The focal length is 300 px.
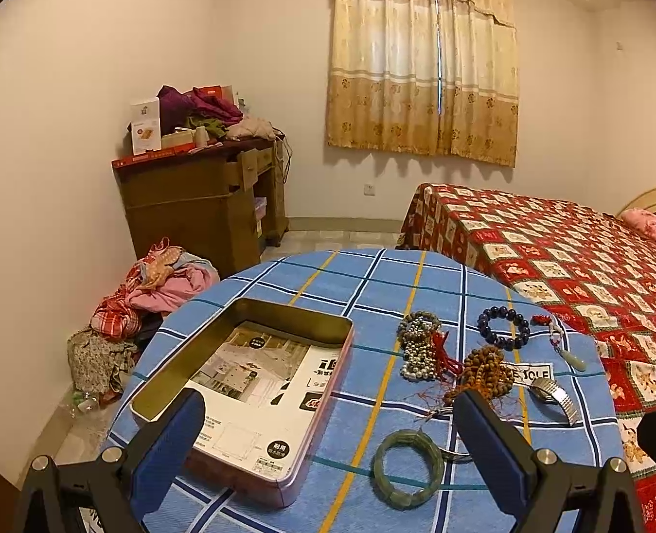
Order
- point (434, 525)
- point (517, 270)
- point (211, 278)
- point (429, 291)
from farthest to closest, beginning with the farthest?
point (211, 278)
point (517, 270)
point (429, 291)
point (434, 525)

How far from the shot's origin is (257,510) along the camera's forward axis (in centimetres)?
15.9

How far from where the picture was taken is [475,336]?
352mm

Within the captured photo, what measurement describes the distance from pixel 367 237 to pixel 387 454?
7.118ft

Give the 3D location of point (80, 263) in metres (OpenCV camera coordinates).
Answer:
(-1.011, -0.054, 0.920)

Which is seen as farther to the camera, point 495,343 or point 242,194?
point 242,194

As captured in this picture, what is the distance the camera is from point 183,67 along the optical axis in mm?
1475

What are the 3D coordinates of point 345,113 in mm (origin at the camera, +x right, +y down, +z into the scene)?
(128, -1123, 1986)

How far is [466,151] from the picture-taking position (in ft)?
6.491

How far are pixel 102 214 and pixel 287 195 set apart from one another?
1501mm

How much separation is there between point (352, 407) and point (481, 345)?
19.1 centimetres

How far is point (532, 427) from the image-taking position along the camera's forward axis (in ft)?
0.698

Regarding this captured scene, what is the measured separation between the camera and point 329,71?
6.170 ft

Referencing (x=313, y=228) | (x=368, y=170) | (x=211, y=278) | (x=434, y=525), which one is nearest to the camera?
(x=434, y=525)

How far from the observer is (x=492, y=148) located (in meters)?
1.962

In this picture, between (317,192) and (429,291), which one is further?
(317,192)

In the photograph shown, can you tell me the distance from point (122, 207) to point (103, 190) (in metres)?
0.158

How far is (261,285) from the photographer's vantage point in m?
0.460

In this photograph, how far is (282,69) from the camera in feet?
6.197

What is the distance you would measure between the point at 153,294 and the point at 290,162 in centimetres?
153.7

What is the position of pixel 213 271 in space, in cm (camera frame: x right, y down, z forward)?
(-50.1, 1.4, 125.3)

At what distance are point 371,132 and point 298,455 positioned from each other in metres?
2.201

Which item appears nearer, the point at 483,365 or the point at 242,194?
the point at 483,365
